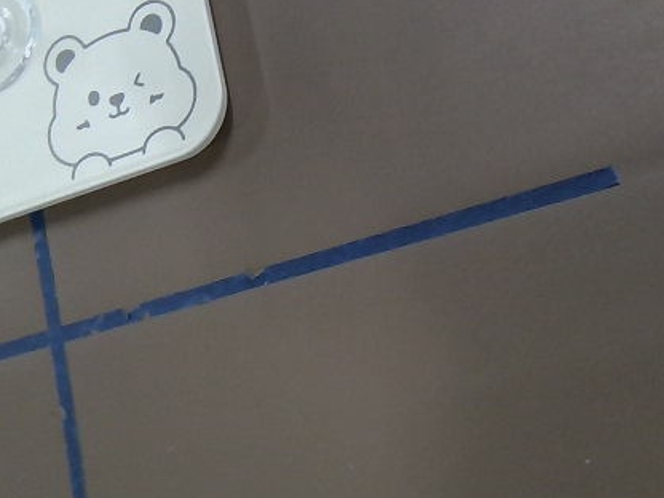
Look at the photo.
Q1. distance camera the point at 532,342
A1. Around 13.5 in

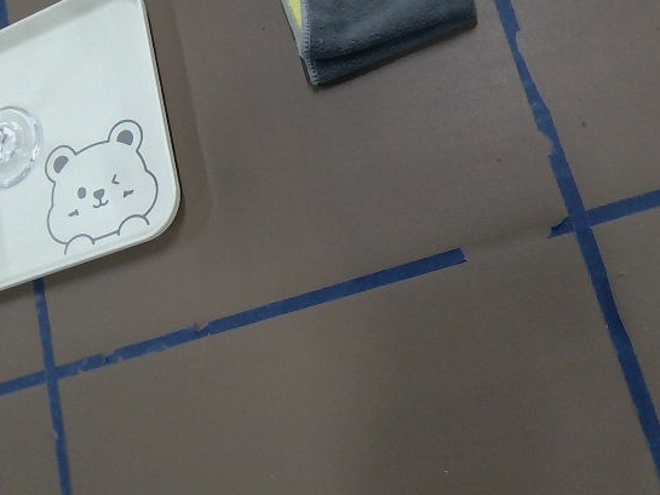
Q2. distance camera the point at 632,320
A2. Around 12.6 in

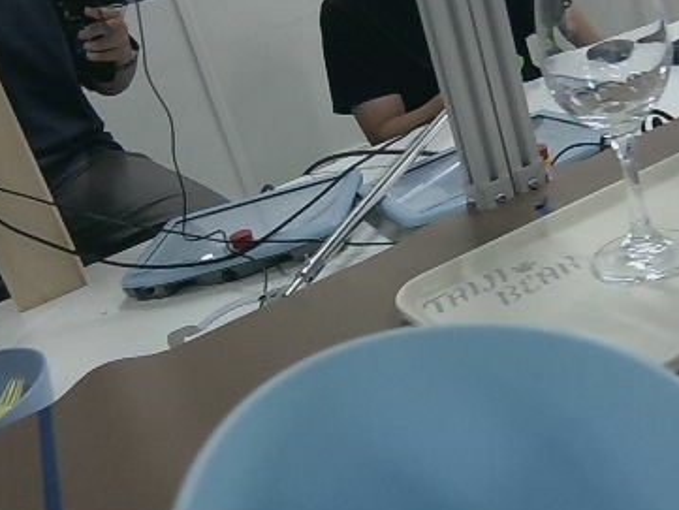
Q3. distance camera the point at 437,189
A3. Around 42.3 in

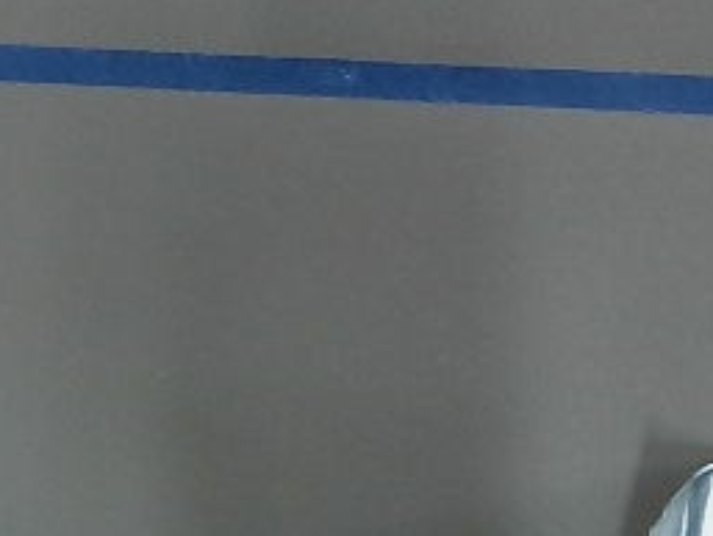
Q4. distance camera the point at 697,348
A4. Around 12.8 in

